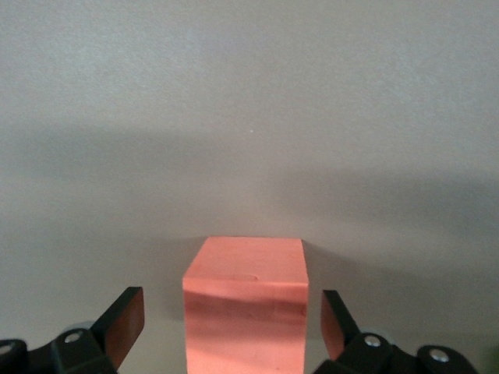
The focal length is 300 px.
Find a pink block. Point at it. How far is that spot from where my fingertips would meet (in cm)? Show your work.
Where the fingertips would meet: pixel (232, 304), depth: about 16.4 cm
Pink block: pixel (246, 284), depth: about 14.6 cm
Forward = object depth - fingertip depth = 14.6 - 16.4 = -1.8 cm
Right of the fingertips: about 0.8 cm
Down from the fingertips: about -1.7 cm
Distance = sqrt(forward^2 + right^2 + down^2) = sqrt((-1.8)^2 + 0.8^2 + (-1.7)^2) = 2.6 cm
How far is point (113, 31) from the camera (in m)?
0.179
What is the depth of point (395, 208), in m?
0.187
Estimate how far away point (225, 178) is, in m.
0.193
